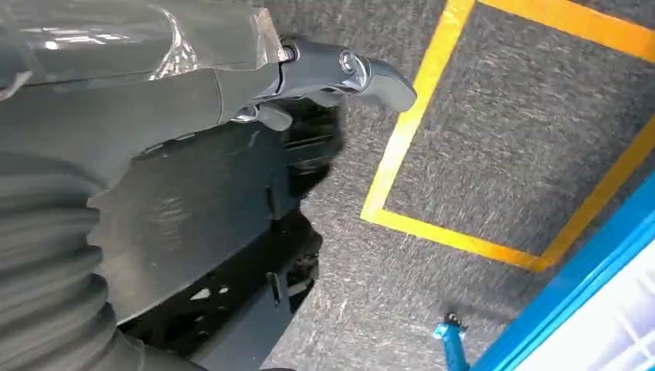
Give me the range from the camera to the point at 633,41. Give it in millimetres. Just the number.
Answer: 594
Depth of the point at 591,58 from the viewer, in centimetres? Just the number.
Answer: 60.6
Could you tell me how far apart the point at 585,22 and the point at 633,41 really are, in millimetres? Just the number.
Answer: 101
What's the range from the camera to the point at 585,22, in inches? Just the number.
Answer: 22.8
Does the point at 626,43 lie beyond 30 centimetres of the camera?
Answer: yes
